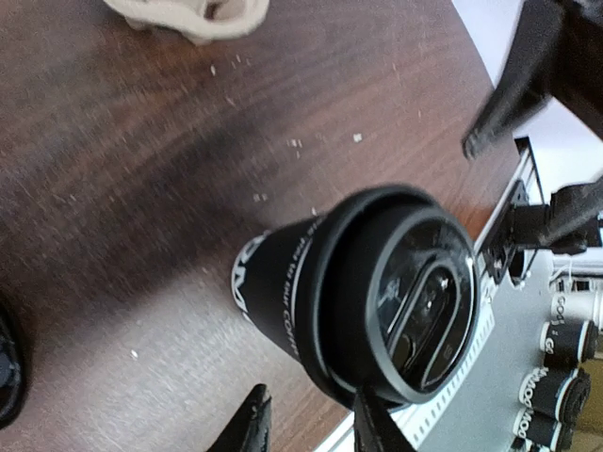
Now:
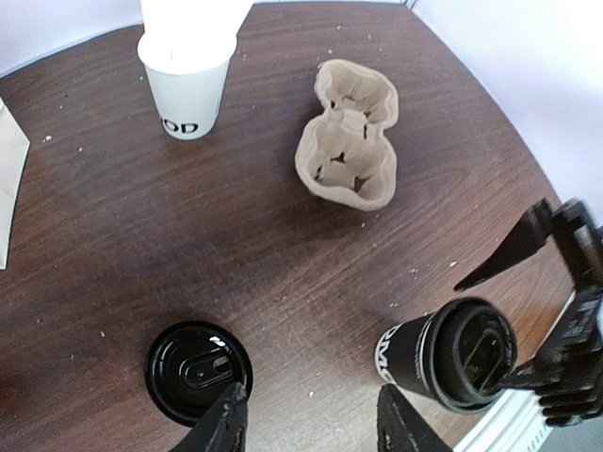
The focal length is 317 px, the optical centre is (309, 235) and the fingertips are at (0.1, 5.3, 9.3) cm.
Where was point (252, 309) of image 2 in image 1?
[25, 224]
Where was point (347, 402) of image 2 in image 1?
[194, 360]
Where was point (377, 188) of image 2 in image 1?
[236, 8]
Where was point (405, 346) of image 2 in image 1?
[271, 276]
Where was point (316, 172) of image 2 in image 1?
out of view
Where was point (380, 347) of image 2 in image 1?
[235, 275]
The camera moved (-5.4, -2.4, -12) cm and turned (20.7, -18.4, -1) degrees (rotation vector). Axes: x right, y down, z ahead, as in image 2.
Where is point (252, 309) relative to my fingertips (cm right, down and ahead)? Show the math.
In image 1: (25, 224)
Lens distortion: too large to triangulate
Depth by eye ~ 27.7 cm
Right of the camera ~ -5.1 cm
Down from the camera ~ 6.7 cm
Offset = (right, down, depth) - fingertips = (-5.1, 6.7, 27.7) - (0.1, 5.3, 9.3) = (-5.2, 1.4, 18.4) cm
Between the fingers? no
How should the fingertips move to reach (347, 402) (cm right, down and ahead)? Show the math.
In image 1: (194, 360)
Lens distortion: too large to triangulate
Depth by eye ~ 26.7 cm
Right of the camera ~ 3.5 cm
Down from the camera ~ 15.7 cm
Offset = (right, down, depth) - fingertips = (3.5, 15.7, 26.7) - (0.1, 5.3, 9.3) = (3.4, 10.4, 17.4) cm
Between the fingers? no
